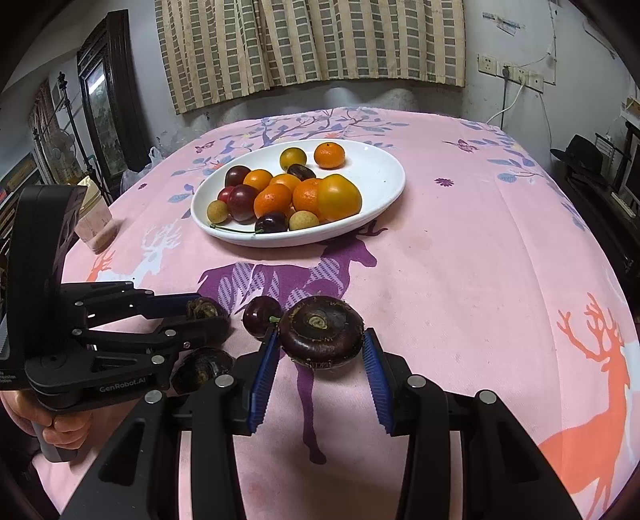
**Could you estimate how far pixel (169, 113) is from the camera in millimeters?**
1066

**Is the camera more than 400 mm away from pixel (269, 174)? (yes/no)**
No

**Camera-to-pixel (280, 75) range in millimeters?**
728

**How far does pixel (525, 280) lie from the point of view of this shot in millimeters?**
159

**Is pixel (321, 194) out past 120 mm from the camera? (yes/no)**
Yes

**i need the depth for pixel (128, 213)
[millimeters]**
361

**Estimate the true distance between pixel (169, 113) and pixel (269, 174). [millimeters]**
1469

